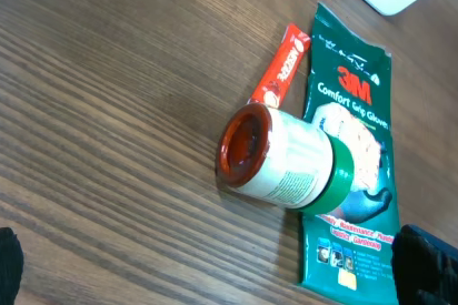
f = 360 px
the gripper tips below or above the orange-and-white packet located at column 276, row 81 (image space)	below
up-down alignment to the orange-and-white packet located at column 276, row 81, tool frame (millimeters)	down 43
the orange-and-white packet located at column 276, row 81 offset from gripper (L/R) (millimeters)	right 61
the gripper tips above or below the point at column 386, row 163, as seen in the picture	below
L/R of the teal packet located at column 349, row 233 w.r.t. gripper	right
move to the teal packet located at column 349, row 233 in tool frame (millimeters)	right 125, down 160, forward 172
